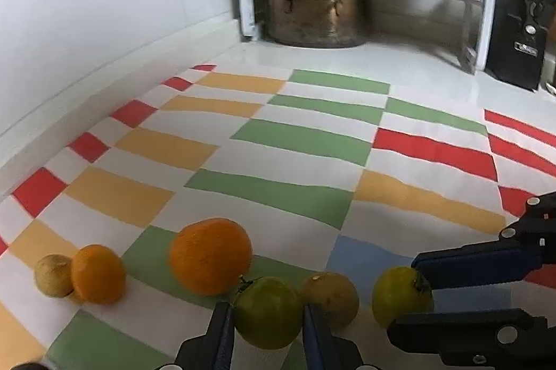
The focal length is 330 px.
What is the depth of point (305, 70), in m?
0.35
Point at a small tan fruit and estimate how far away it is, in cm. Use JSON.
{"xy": [52, 275], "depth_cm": 15.2}
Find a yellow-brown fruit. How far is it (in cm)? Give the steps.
Location: (333, 297)
Edge pixels: (312, 275), (354, 317)
Span in pixels = √((354 - 312)² + (317 - 275)²) = 59 px
True span ≈ 2.6 cm
Depth = focal length · true span / span in pixels = 330 · 2.6 / 59 = 14.5 cm
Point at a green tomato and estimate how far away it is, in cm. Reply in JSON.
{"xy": [268, 312], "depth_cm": 12.0}
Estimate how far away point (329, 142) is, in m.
0.25
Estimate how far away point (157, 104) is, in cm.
32.5
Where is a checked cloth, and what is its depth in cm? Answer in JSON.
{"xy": [315, 145], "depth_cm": 25.3}
